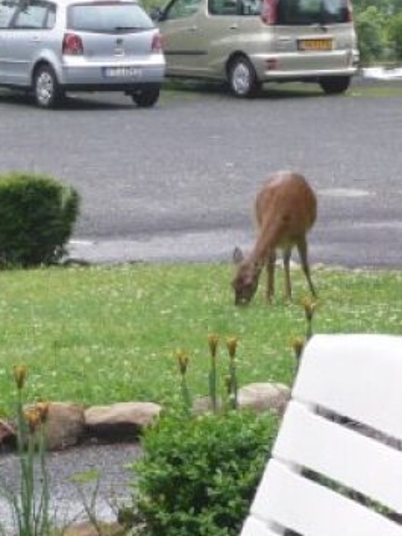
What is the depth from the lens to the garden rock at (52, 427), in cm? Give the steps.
Edges: (24, 410), (84, 410)
Physical span across the view ≈ 27.9 cm
Span in pixels = 84 − 24 = 60 px
Focal length ≈ 3330 px
Distance = focal length × physical span / span in pixels = 3330 × 27.9 / 60 = 1548.5 cm
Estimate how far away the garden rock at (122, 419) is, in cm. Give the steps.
Edges: (83, 416), (160, 411)
Physical span across the view ≈ 36.9 cm
Span in pixels = √((160 − 83)² + (416 − 411)²) = 77 px
Distance = focal length × physical span / span in pixels = 3330 × 36.9 / 77 = 1595.8 cm
